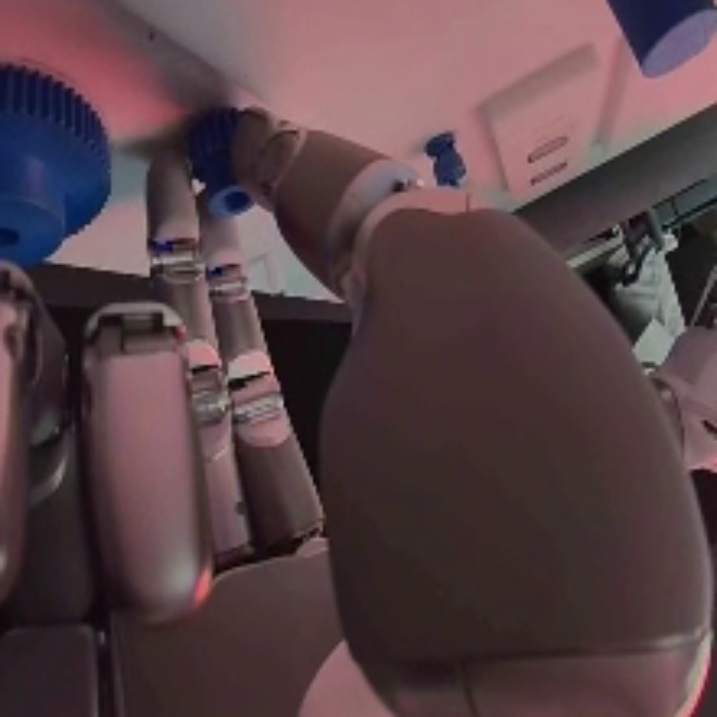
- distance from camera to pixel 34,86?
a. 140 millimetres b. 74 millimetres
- b
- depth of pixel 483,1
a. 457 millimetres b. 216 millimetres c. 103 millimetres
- c
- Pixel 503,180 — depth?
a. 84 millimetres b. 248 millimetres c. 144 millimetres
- b
